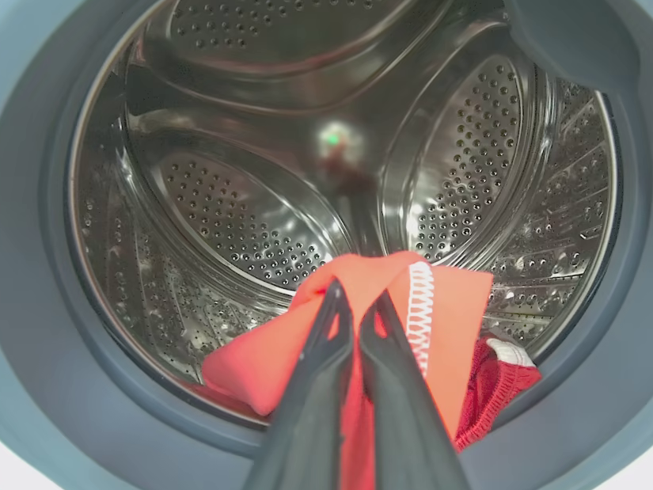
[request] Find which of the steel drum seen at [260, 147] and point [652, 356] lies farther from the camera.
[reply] The steel drum seen at [260, 147].
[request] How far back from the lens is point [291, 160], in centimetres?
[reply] 44.4 centimetres.
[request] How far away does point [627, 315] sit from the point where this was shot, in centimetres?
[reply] 18.0 centimetres.
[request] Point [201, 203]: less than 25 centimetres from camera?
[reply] No.
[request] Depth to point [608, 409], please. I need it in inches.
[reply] 7.5 inches.
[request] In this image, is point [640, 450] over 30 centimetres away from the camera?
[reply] No.
